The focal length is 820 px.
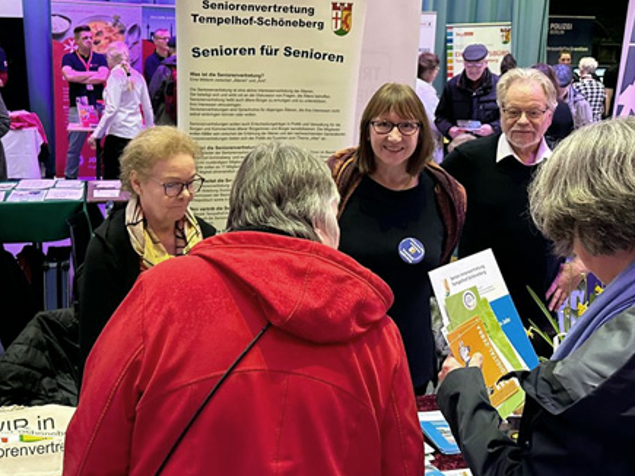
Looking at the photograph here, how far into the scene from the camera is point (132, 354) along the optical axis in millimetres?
1210

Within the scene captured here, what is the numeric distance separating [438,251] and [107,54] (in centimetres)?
632

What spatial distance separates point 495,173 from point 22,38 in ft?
21.9

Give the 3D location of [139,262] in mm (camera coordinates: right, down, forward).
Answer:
(-482, 66, 2293)

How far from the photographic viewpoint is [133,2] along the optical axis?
27.8ft

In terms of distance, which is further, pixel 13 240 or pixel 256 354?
pixel 13 240

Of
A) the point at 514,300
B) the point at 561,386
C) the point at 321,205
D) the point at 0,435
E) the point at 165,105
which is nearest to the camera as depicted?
the point at 561,386

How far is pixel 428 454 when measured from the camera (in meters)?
1.96

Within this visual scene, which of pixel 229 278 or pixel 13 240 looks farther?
pixel 13 240

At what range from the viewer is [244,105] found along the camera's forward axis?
10.6 feet

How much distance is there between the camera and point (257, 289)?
1.17m

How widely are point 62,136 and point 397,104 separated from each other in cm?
663

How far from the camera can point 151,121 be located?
25.4 ft

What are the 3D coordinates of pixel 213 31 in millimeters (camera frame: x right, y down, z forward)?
(-386, -777, 3158)

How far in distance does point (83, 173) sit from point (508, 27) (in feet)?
15.6

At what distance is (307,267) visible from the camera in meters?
1.20

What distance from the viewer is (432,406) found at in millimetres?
2220

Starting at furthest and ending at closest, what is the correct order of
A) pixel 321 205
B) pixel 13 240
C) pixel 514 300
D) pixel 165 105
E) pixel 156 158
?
1. pixel 165 105
2. pixel 13 240
3. pixel 514 300
4. pixel 156 158
5. pixel 321 205

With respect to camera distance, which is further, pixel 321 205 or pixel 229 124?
pixel 229 124

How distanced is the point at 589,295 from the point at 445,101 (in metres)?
5.13

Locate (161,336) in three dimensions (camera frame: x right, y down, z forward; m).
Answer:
(-0.22, 0.14, 1.20)

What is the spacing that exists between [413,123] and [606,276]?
4.39 feet

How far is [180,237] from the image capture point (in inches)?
95.2
